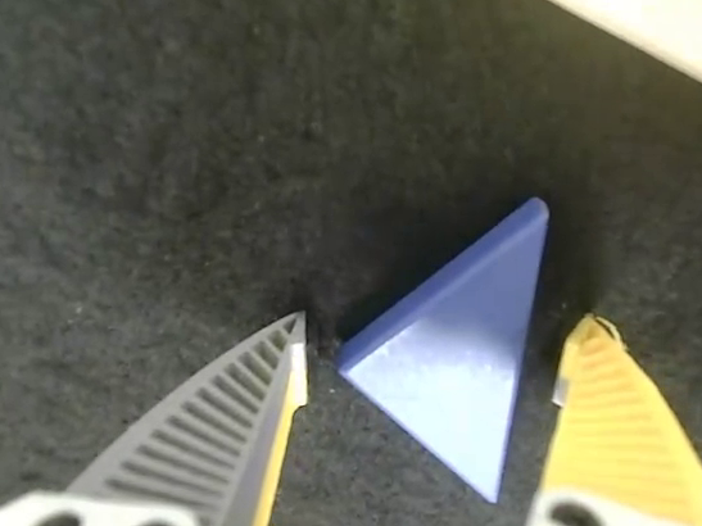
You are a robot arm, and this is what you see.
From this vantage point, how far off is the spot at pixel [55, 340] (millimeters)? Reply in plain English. The spot at pixel [55, 340] appears at a camera distance of 116 mm.
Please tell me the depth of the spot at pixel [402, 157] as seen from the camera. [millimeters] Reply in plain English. The estimated depth of the spot at pixel [402, 157] from the camera is 97 mm.
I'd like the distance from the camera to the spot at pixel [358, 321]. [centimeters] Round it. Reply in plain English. Along the camera's viewing axis, the spot at pixel [358, 321] is 11 cm out.
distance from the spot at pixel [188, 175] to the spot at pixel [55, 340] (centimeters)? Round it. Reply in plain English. The distance from the spot at pixel [188, 175] to the spot at pixel [55, 340] is 5 cm.
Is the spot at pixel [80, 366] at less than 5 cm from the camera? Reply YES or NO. NO
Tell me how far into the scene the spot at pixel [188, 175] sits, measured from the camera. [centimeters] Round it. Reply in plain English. The spot at pixel [188, 175] appears at a camera distance of 10 cm.
